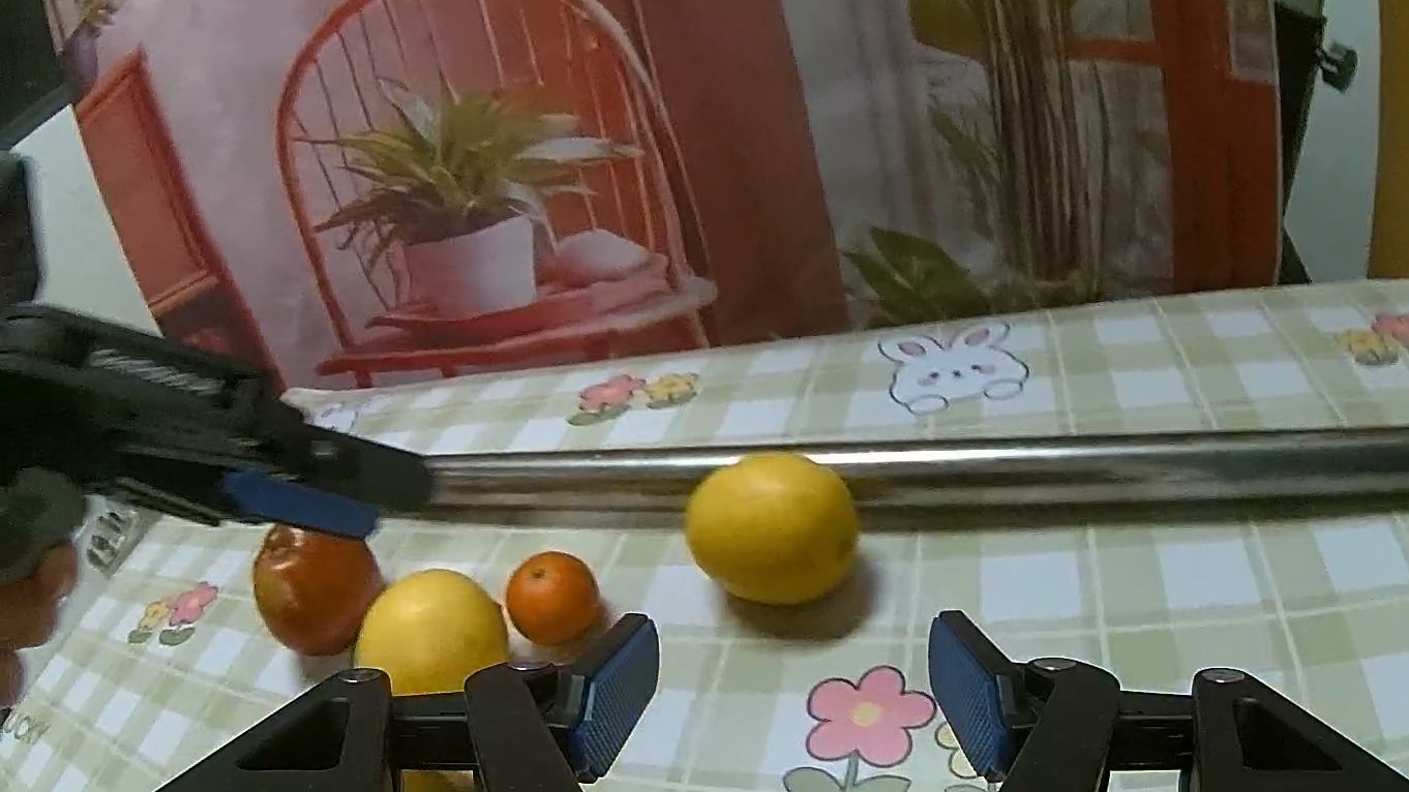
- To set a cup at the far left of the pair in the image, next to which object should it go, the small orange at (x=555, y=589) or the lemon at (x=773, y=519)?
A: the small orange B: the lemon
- A: the small orange
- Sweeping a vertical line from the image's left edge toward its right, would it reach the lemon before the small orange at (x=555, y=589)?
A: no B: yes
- A: no
